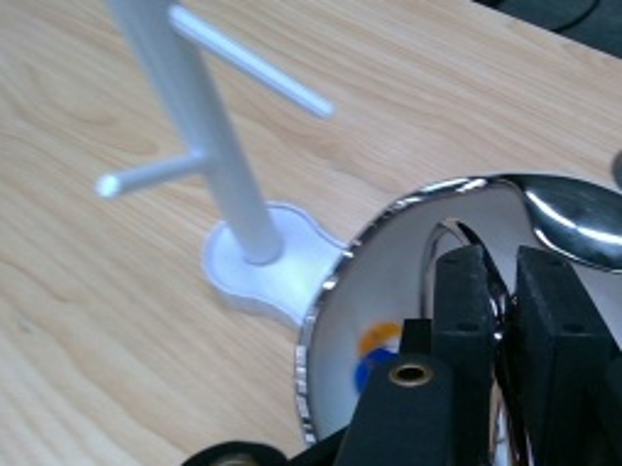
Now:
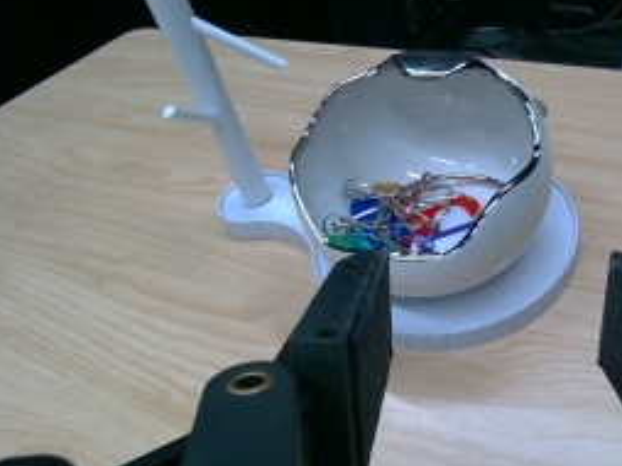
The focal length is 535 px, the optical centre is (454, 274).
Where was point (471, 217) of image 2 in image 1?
hidden
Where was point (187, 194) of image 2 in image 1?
[171, 199]
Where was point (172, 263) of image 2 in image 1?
[129, 324]
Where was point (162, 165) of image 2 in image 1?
[149, 134]
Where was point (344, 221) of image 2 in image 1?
hidden
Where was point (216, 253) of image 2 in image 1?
[191, 324]
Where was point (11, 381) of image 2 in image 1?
out of view
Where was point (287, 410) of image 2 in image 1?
on the gripper
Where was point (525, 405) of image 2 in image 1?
out of view
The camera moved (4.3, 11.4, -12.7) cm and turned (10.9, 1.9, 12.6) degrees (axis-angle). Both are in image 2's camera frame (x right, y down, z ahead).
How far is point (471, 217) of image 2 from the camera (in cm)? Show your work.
Match in image 1: hidden, so can't triangulate
Depth by eye: about 32.0 cm
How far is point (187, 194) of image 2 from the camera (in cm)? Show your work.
Match in image 1: (171, 199)
Lens distortion: small
Corrected for the turn = (171, 199) rotated by (-10.9, -1.9, -12.6) degrees = (149, 367)
Shift in y = 367 - 194 = 173 px
Pixels from centre = 367 - 274 = 93 px
Depth = (focal length * move down - pixels from centre * move ahead) / shift = (535 * 11.4 - 93 * (-12.7)) / 173 = (6099 - (-1181.1)) / 173 = 7280.1 / 173 = 42.1 cm
